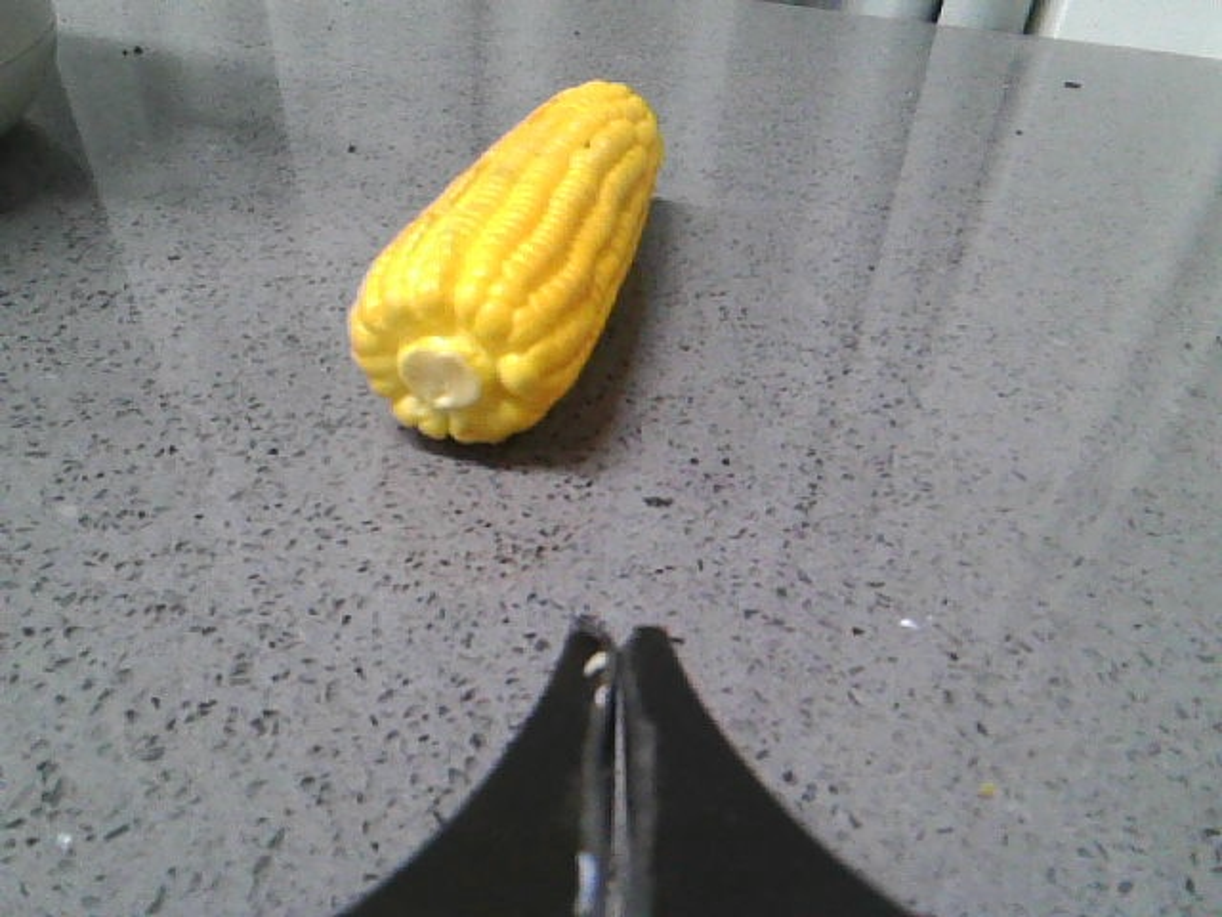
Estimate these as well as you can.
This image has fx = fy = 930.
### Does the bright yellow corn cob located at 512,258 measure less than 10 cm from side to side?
Yes

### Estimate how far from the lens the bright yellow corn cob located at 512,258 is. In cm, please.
About 19.9 cm.

